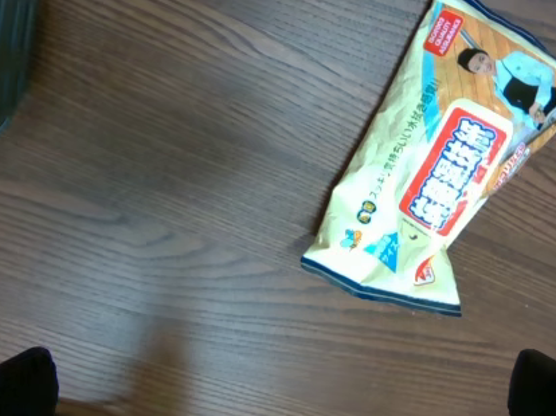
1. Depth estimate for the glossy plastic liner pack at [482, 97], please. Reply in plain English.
The camera is separated from the glossy plastic liner pack at [482, 97] by 11.9 inches.
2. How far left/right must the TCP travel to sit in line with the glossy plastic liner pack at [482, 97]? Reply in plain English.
To be in line with the glossy plastic liner pack at [482, 97], the fingertips should slide 5.6 inches right.
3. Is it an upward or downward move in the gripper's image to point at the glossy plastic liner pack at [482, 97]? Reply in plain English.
To aim directly at the glossy plastic liner pack at [482, 97], the end effector must shift, in its own camera frame, up.
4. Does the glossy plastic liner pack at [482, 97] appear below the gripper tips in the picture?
No.
